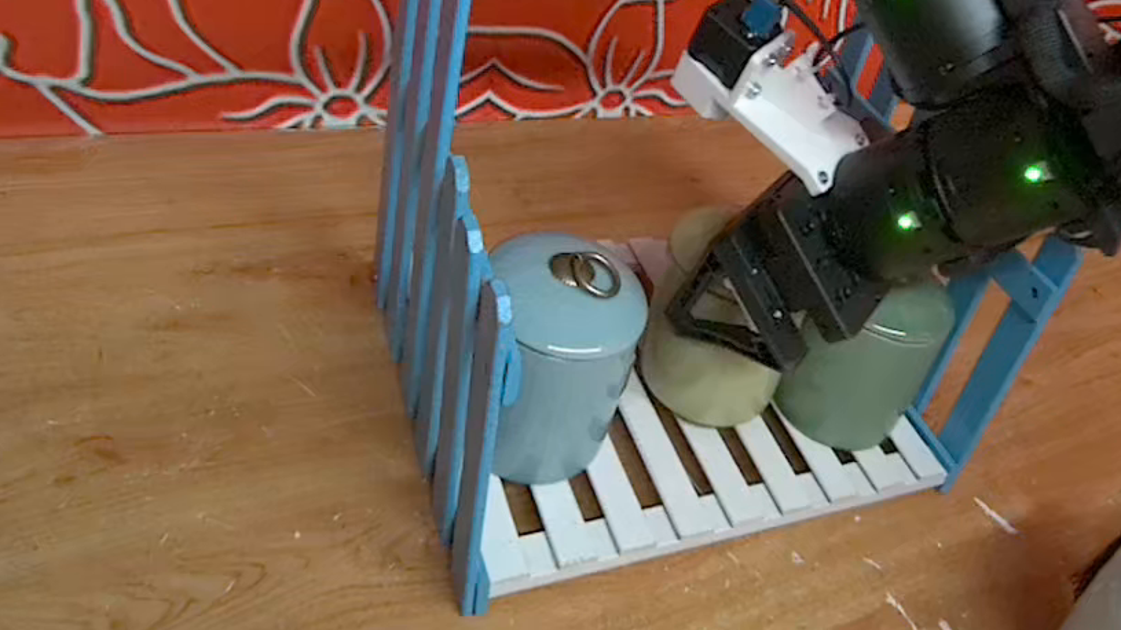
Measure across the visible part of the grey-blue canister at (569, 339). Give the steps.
Physical size ≈ 11.1 cm
Edges: (568, 234), (572, 477)
Size in the image = √((572 - 568)² + (477 - 234)²) = 243 px
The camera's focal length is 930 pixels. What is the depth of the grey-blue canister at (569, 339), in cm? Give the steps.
Distance = focal length × physical size / size in the image = 930 × 11.1 / 243 = 42.5 cm
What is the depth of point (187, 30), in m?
0.604
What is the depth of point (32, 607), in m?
0.358
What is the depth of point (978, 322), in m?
0.679
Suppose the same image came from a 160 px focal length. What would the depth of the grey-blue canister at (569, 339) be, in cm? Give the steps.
Distance = focal length × physical size / size in the image = 160 × 11.1 / 243 = 7.3 cm
